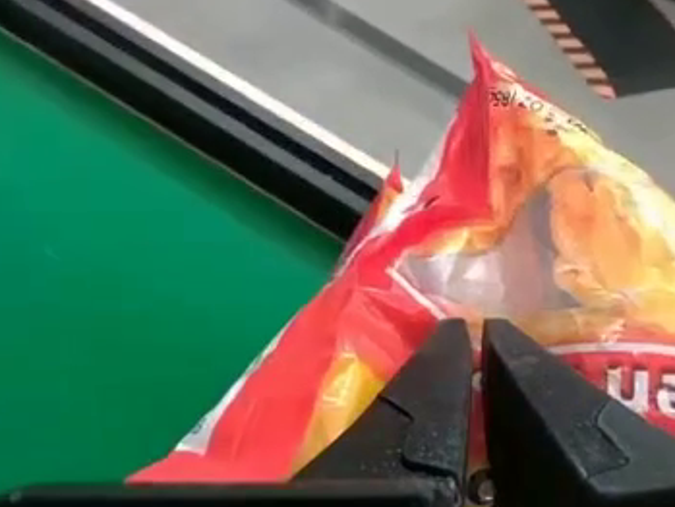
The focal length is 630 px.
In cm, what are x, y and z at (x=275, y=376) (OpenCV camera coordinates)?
(-0.9, 1.9, 10.2)

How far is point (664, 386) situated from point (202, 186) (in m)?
0.185

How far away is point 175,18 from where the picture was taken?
59.40 inches

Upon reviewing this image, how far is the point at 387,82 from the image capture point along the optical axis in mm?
1493

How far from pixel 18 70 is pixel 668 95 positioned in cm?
179.9

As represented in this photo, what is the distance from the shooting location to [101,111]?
251mm

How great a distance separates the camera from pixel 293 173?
230 mm

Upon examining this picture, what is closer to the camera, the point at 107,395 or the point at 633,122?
the point at 107,395

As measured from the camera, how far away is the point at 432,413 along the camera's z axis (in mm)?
71

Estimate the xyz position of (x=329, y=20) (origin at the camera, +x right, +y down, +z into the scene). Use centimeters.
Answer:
(-1.3, -58.6, 159.3)

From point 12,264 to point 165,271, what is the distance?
45mm

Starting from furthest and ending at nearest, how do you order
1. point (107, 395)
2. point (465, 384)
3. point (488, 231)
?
1. point (107, 395)
2. point (488, 231)
3. point (465, 384)

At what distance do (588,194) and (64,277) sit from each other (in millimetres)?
168

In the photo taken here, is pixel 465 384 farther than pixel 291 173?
No

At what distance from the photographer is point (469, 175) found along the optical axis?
11.4 centimetres

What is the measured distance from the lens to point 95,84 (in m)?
0.257

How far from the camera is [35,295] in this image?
0.677 feet

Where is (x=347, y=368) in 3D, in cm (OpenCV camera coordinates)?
(0.2, 1.7, 9.6)

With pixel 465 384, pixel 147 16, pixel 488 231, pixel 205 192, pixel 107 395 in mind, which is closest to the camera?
pixel 465 384

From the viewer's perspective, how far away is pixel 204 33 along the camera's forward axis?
1494mm

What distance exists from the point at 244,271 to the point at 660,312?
0.152 metres

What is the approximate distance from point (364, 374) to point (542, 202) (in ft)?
0.140
